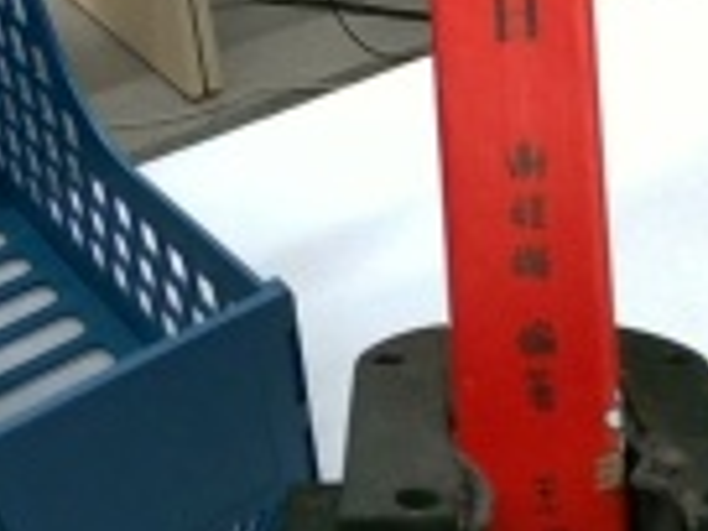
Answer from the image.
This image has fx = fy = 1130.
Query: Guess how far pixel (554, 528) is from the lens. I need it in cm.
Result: 8.5 cm.
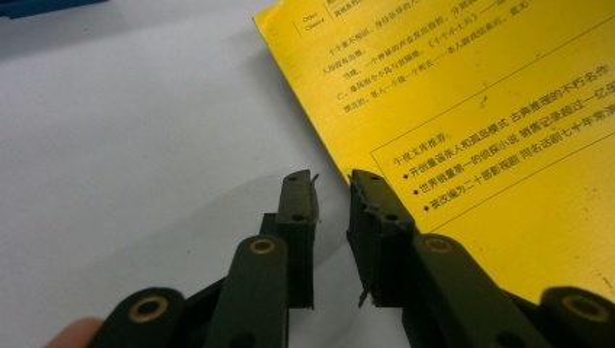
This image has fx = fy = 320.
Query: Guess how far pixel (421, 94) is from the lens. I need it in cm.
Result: 9.8 cm.
